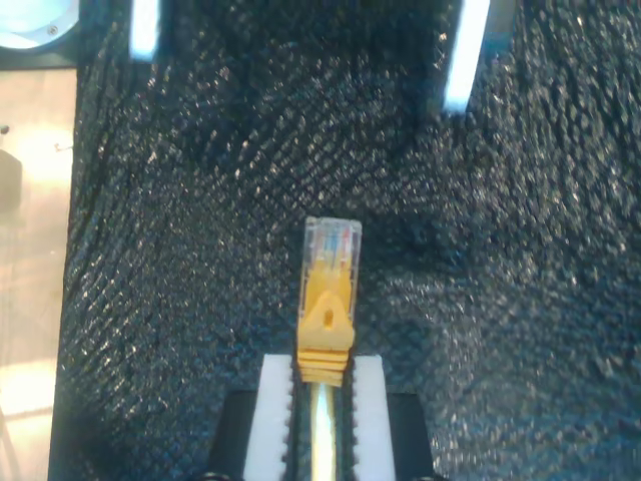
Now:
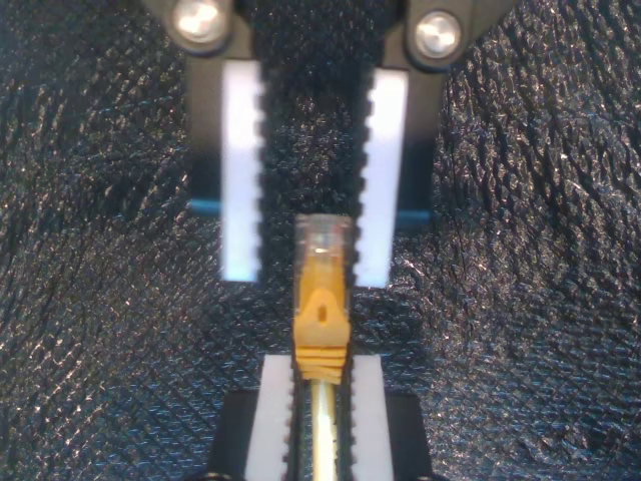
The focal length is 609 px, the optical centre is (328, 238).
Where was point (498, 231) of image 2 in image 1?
[570, 168]
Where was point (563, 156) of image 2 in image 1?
[632, 99]
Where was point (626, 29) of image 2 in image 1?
out of view
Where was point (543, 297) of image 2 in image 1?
[613, 228]
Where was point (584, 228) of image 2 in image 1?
out of view
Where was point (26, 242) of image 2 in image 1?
[142, 180]
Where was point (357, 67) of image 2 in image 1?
[437, 20]
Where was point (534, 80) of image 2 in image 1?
[604, 29]
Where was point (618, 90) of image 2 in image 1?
out of view
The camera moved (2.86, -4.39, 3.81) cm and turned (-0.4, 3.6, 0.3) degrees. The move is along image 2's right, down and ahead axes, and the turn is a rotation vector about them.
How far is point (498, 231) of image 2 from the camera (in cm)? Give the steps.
Match in image 1: (570, 168)
Lens distortion: small
With the camera's turn undone = (570, 168) rotated by (0.4, -3.6, -0.3) degrees = (527, 164)
Shift in y = 164 - 231 = -67 px
Pixels from centre = 164 - 238 = -74 px
Depth = (focal length · move down - pixels from centre · move ahead) / shift = (609 · (-4.39) - (-74) · 3.81) / (-67) = (-2673.51 - (-281.94)) / (-67) = -2391.57 / (-67) = 35.7 cm
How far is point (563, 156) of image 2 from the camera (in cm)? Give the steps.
Match in image 1: (632, 99)
Lens distortion: small
With the camera's turn undone = (632, 99) rotated by (0.4, -3.6, -0.3) degrees = (585, 97)
Shift in y = 97 - 156 = -59 px
Pixels from centre = 97 - 238 = -141 px
Depth = (focal length · move down - pixels from centre · move ahead) / shift = (609 · (-4.39) - (-141) · 3.81) / (-59) = (-2673.51 - (-537.21)) / (-59) = -2136.3 / (-59) = 36.2 cm
